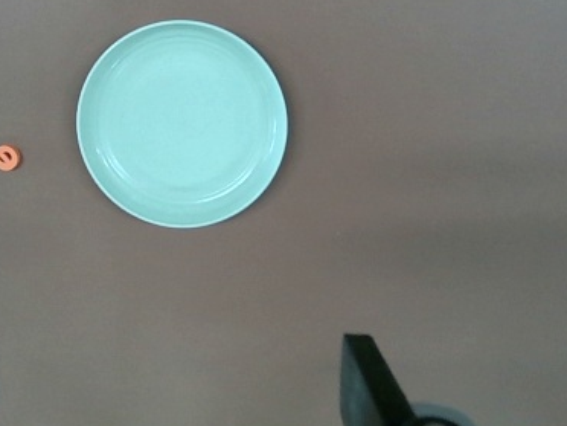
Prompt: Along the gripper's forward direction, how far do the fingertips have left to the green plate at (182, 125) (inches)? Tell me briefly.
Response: Looks like 16.4 in.

